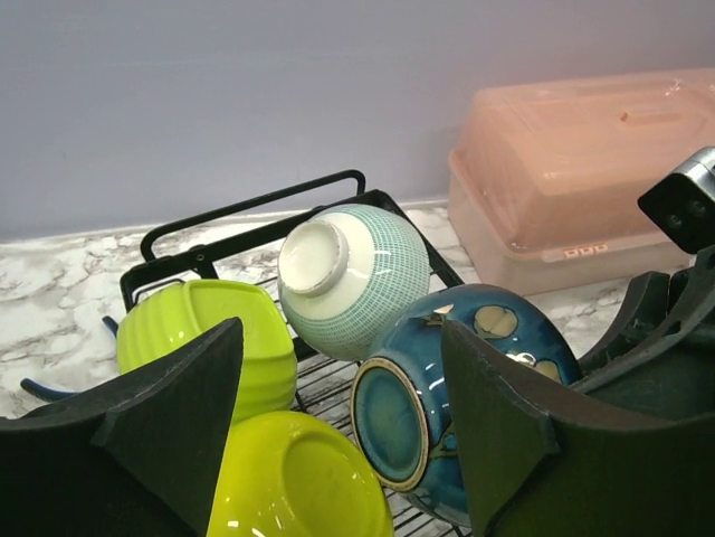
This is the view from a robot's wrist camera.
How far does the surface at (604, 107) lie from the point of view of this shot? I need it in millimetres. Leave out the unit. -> 530
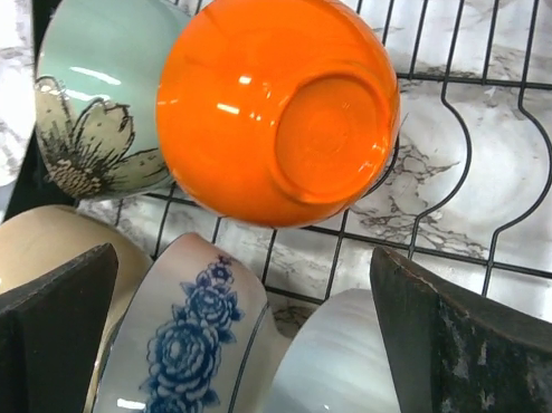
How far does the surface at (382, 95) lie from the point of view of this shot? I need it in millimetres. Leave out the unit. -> 170
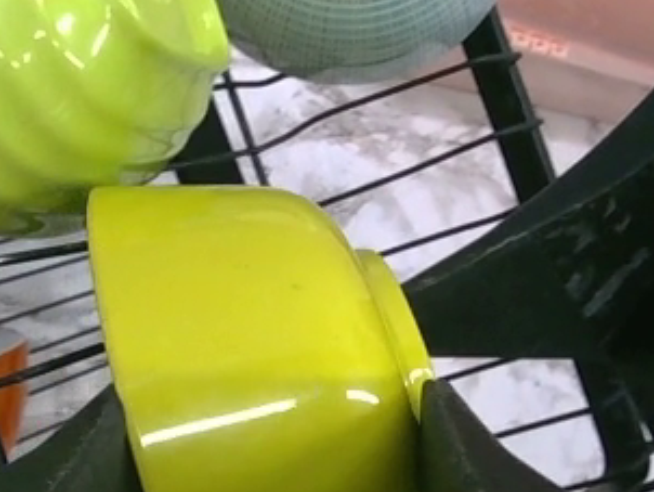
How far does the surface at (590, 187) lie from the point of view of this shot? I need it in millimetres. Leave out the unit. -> 201
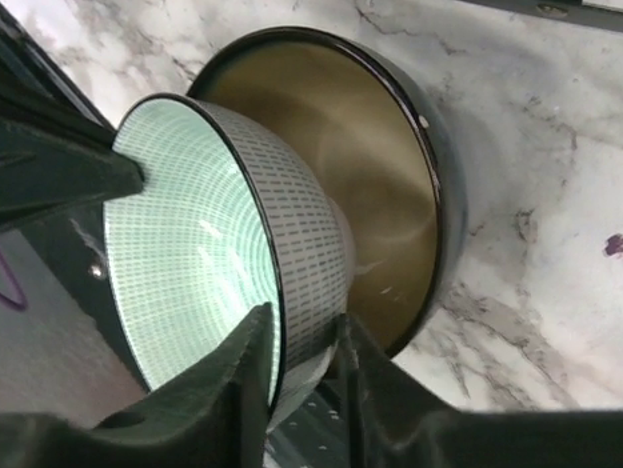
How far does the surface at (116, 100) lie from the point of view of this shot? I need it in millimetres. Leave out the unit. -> 335
